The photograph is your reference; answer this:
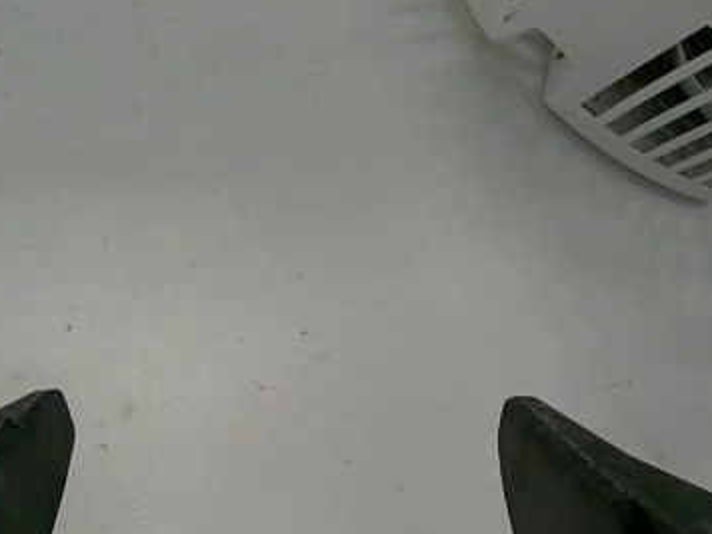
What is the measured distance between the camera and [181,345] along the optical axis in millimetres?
363

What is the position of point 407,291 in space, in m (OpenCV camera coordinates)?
(0.028, 0.014, 0.437)

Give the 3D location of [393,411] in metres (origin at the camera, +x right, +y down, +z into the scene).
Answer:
(0.019, 0.075, 0.408)

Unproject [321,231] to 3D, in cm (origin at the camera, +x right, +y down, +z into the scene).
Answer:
(-1.9, -1.9, 42.3)

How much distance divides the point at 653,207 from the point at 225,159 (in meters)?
0.316

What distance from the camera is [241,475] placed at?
357 mm

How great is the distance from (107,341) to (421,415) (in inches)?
6.60

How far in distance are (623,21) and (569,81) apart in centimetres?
5.8

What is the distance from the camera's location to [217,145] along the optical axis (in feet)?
1.344

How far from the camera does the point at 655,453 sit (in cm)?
48.9

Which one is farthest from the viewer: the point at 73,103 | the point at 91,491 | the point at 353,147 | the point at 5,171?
the point at 353,147

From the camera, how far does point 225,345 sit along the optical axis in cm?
37.4

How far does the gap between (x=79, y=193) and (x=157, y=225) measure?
3.9 cm

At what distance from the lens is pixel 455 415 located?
42.5 centimetres

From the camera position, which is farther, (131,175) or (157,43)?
(157,43)

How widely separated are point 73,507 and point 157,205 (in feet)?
0.484

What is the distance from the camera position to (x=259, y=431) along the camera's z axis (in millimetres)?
368

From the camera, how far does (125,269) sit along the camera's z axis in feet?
1.191

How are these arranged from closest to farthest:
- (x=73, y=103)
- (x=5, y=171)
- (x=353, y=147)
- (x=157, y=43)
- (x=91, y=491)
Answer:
1. (x=91, y=491)
2. (x=5, y=171)
3. (x=73, y=103)
4. (x=157, y=43)
5. (x=353, y=147)

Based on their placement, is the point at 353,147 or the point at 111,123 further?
the point at 353,147

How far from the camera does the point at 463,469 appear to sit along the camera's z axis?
1.367 feet

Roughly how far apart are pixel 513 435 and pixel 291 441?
248mm
